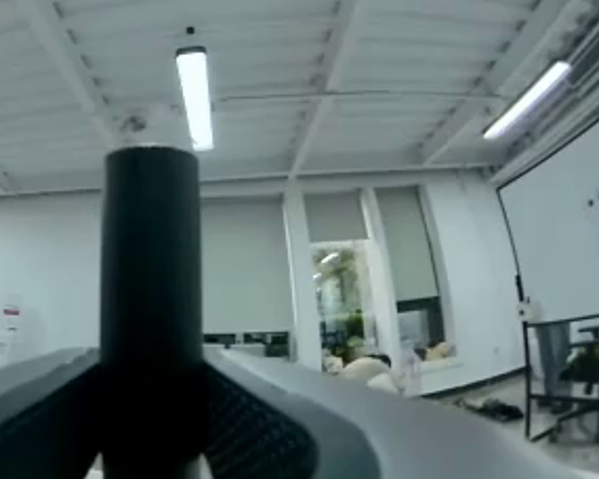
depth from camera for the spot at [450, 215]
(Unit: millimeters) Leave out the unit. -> 4253
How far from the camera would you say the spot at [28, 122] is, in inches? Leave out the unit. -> 79.3
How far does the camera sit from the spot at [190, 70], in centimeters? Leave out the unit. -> 165.2
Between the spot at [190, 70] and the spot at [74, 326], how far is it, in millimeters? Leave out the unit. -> 3003
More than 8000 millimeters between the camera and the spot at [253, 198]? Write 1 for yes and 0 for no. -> 0
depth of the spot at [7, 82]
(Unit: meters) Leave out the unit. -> 1.510
